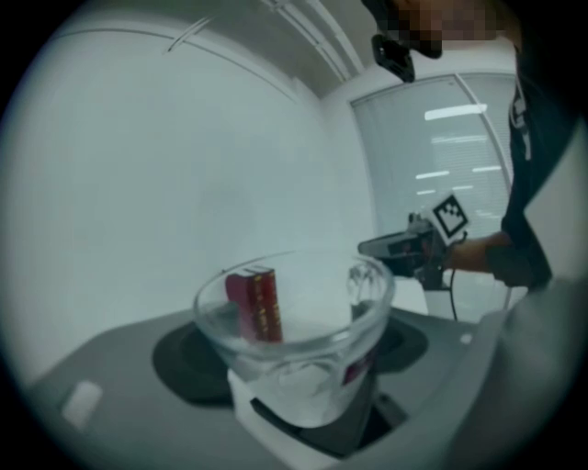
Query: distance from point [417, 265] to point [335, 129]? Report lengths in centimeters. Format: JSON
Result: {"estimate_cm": 145}
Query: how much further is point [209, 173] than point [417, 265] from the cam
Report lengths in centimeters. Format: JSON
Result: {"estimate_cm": 20}
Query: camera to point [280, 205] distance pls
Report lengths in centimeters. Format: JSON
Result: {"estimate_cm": 65}
